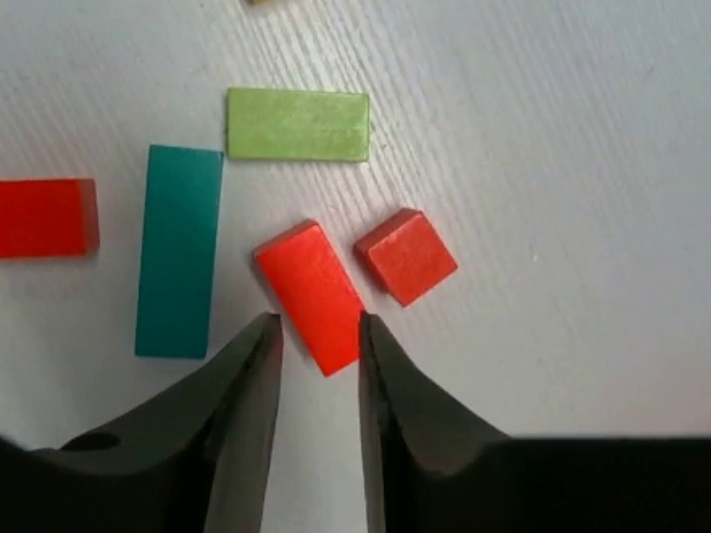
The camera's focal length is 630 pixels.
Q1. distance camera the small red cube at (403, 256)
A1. Roughly 222 millimeters from the viewpoint.

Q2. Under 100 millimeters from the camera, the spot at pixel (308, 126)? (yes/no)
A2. No

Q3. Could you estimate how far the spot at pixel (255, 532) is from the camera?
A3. It's about 125 millimeters away.

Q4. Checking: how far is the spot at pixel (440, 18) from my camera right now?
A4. The depth is 237 millimeters.

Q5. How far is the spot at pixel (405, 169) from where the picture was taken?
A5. Approximately 243 millimeters.

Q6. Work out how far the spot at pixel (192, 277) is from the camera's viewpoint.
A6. The depth is 223 millimeters.

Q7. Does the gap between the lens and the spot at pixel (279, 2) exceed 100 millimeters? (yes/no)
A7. Yes

